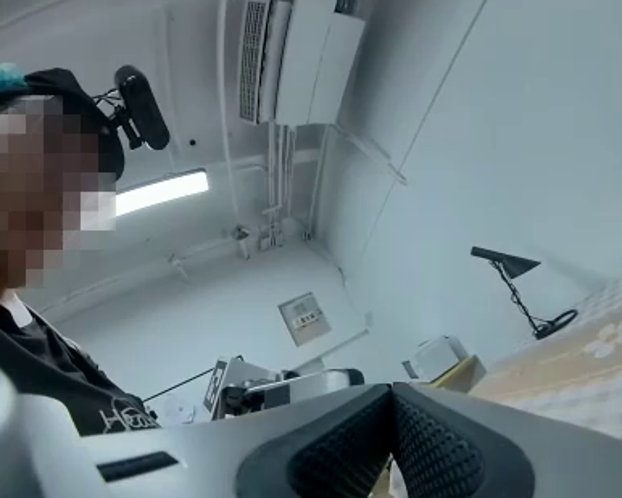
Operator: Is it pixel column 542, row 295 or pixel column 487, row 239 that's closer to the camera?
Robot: Pixel column 542, row 295.
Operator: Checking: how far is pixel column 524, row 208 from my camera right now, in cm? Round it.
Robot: 79 cm.
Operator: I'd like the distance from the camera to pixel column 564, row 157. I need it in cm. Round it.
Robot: 58 cm.
